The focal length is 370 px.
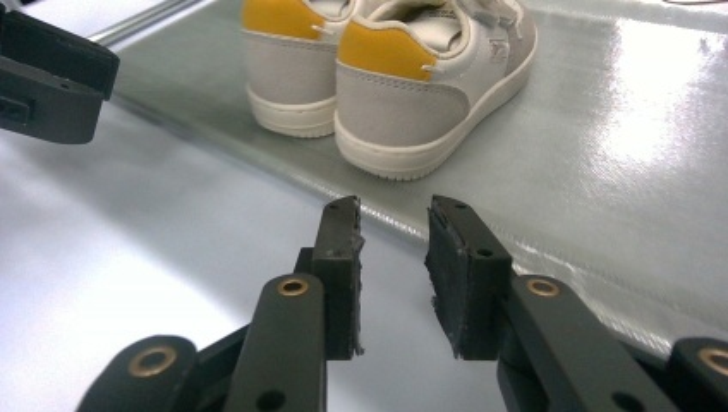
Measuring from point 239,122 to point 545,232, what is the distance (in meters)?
0.172

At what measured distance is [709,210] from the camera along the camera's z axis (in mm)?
158

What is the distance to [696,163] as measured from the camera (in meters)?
0.175

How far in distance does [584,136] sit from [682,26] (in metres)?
0.145

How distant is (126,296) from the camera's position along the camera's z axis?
15.3 cm

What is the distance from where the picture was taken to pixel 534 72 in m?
0.231

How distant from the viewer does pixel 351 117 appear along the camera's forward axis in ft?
0.555

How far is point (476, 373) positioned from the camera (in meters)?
0.125

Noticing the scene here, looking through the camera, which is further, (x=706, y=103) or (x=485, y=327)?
(x=706, y=103)

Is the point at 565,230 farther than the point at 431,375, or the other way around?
the point at 565,230

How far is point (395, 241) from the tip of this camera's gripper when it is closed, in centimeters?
5.0

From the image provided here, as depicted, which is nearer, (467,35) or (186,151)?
(467,35)

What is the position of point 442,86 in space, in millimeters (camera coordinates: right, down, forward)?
(32, -49, 152)

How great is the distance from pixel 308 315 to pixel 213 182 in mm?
148

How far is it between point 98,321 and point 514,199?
0.181 metres

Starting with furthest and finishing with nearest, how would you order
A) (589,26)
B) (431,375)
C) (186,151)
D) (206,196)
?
(589,26) → (186,151) → (206,196) → (431,375)

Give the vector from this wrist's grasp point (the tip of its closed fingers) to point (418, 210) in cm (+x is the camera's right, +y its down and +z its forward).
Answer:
(1.6, -0.4, 5.6)

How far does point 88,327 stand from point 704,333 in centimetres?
22.5

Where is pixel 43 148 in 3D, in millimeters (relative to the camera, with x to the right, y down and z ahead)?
(-189, -34, 219)

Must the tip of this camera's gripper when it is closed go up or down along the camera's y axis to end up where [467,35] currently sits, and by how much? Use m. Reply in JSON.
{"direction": "up", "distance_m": 0.075}

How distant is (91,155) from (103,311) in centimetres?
10.8

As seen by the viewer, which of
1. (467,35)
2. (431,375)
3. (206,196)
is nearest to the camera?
(431,375)

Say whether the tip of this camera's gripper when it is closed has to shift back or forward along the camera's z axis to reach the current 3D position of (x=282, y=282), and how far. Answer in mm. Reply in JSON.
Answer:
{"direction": "back", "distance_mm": 41}

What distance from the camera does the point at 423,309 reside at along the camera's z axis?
14.1 centimetres

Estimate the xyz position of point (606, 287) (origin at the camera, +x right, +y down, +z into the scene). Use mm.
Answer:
(91, 31, 139)

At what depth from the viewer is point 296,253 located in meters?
0.161

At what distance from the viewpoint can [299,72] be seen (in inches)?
7.01
